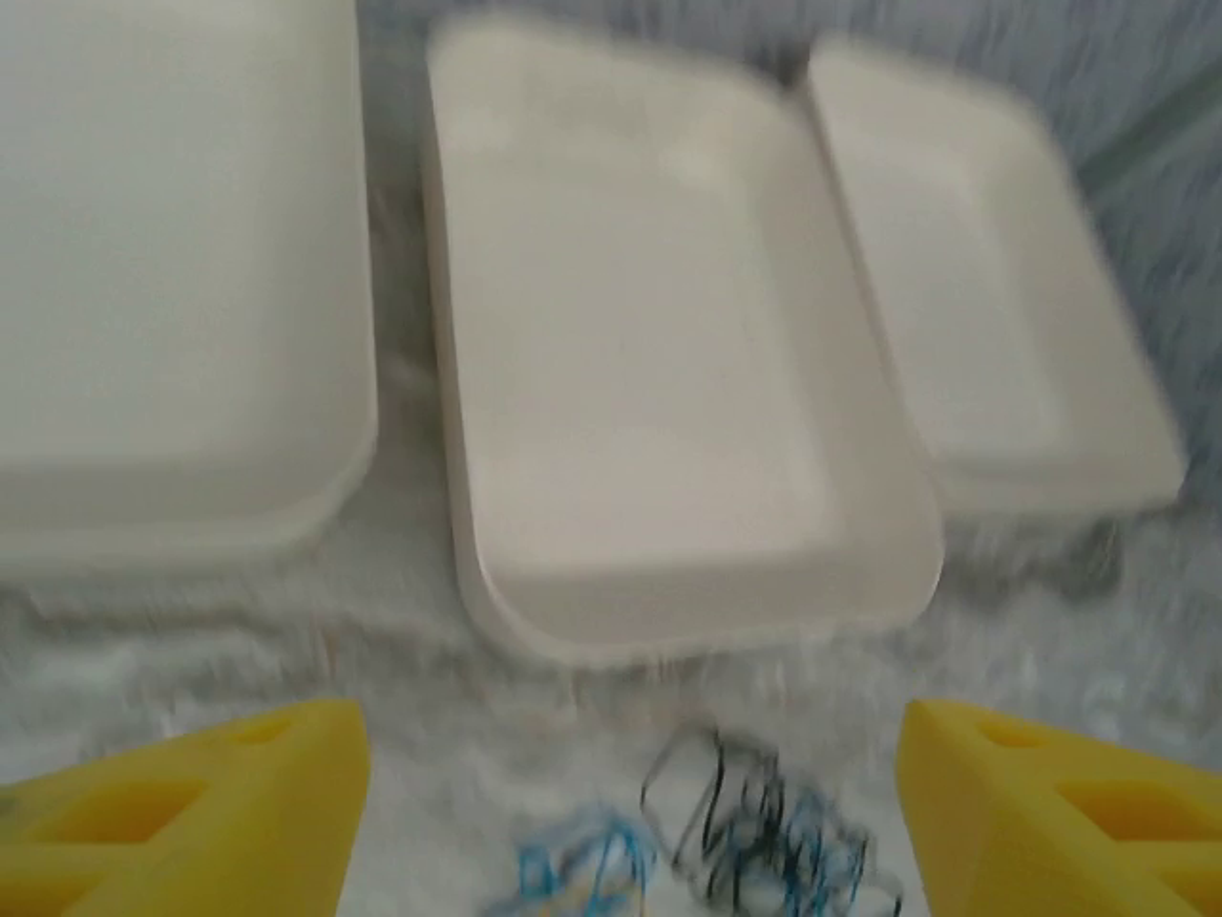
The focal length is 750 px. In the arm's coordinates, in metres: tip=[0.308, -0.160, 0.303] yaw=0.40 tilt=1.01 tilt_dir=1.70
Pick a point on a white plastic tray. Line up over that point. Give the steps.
White plastic tray: pixel (188, 415)
Where the gripper would land: (377, 833)
Error right in the image ~ -0.115 m
Error up in the image ~ 0.171 m
Image right, in the arm's axes = (cos(yaw), sin(yaw)) = (cos(0.40), sin(0.40)) = (0.921, 0.389)
Image up, in the arm's axes = (-sin(yaw), cos(yaw)) = (-0.389, 0.921)
Move = error right * image right + error up * image up = -0.115 * (0.921, 0.389) + 0.171 * (-0.389, 0.921) = (-0.172, 0.113) m
New position = tip + move = (0.308, -0.160) + (-0.172, 0.113) = (0.136, -0.047) m
Distance to move = sqrt((-0.172)**2 + 0.113**2) = 0.206 m
Lined up to begin with (within 0.02 m)? 0.206 >= 0.02, so no
